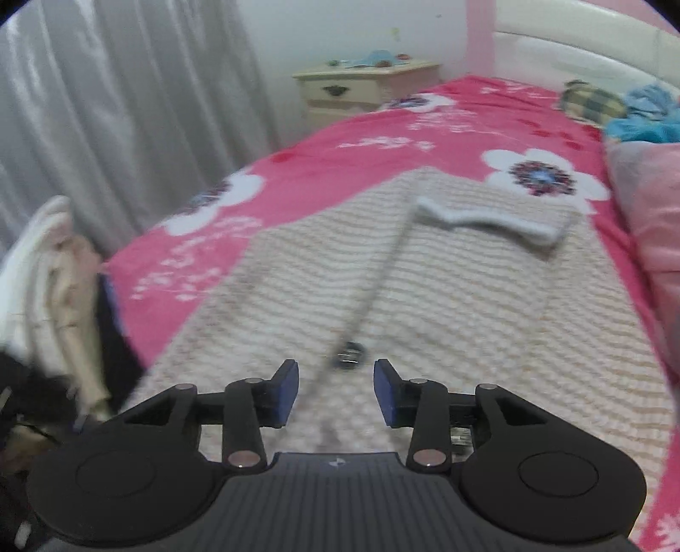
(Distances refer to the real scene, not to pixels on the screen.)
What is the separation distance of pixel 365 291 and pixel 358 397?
0.355 ft

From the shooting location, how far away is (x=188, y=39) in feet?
2.839

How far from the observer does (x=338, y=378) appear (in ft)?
0.813

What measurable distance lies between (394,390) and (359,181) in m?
0.430

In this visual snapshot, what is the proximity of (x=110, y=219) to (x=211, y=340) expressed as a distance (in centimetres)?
120.6

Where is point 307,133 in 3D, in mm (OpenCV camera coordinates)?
(-155, -797, 1473)

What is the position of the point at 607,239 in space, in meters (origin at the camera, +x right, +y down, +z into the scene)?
(0.354, -0.066, 0.300)

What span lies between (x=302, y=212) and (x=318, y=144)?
0.257 m

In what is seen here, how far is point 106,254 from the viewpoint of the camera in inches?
44.47

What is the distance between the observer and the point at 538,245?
293 millimetres

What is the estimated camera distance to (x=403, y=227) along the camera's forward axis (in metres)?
0.357

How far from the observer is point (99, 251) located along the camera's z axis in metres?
1.099

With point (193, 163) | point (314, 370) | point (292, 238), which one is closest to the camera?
point (314, 370)

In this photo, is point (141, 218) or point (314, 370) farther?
point (141, 218)

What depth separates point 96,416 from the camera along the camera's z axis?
0.216 meters

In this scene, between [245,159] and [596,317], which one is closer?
[596,317]

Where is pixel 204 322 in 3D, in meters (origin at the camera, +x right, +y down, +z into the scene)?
(-0.133, 0.032, 0.294)

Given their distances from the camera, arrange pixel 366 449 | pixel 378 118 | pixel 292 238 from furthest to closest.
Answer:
pixel 378 118 → pixel 292 238 → pixel 366 449

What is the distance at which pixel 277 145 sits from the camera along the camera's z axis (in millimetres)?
1456

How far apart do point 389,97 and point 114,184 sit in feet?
3.751

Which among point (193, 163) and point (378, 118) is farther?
point (193, 163)

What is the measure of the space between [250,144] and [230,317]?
4.168 ft

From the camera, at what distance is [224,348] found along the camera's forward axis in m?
0.276
